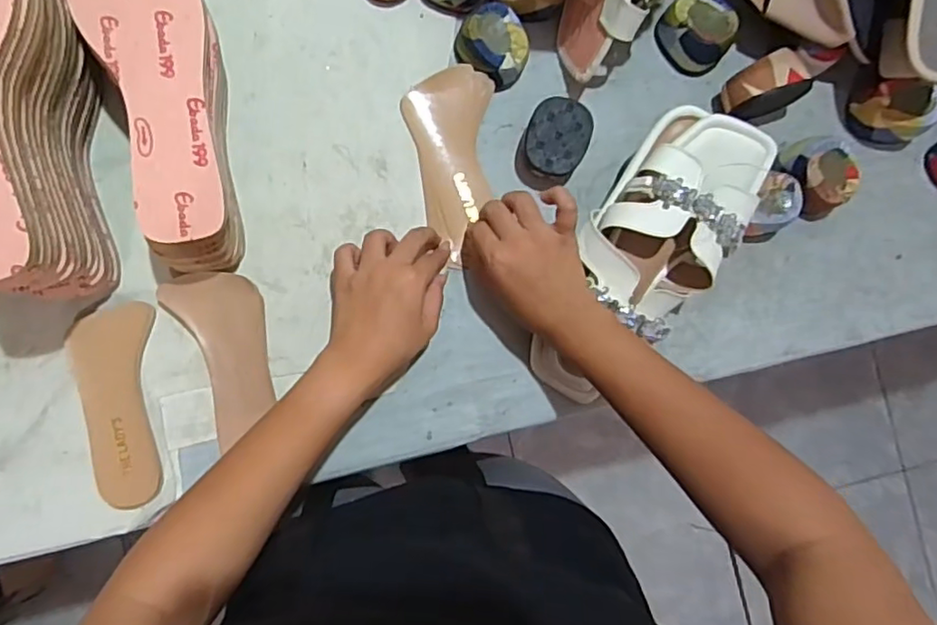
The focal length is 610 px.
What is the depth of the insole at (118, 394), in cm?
48.4
